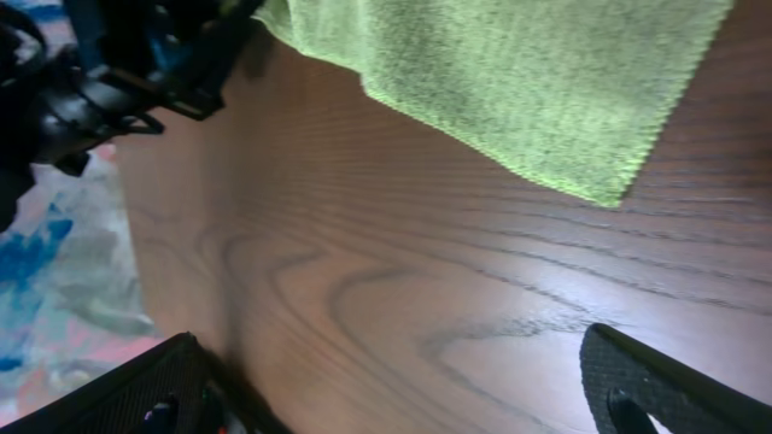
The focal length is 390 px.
How much should the hand move up or down, in its own frame, to line up with the green cloth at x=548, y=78?
=> Up: 0.057 metres.
How far must I translate sideways so my jaws align with the green cloth?
=> Right: 0.063 metres.
Ignoring left-right and up-down, how far ahead of the fingers along the gripper's axis is the green cloth?
=> Around 0.085 metres.
